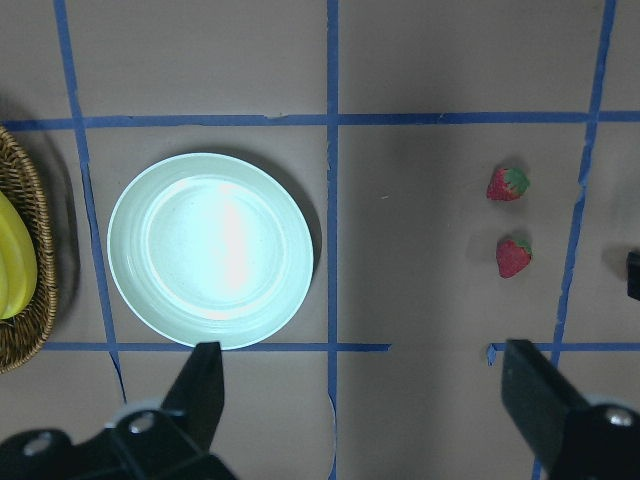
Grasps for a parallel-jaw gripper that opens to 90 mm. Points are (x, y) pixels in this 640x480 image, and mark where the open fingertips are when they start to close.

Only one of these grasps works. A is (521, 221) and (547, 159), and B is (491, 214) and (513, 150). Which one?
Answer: B

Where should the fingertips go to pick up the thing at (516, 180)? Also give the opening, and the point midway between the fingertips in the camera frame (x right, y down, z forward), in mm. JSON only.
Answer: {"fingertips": [[500, 156], [508, 206]], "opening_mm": 49, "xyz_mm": [163, -52, 434]}

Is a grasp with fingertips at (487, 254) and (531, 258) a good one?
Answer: Yes

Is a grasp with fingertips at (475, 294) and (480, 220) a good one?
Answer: No

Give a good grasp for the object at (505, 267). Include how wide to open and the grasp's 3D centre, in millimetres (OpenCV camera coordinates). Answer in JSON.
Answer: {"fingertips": [[487, 277], [533, 234]], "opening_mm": 61, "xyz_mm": [177, 18, 456]}

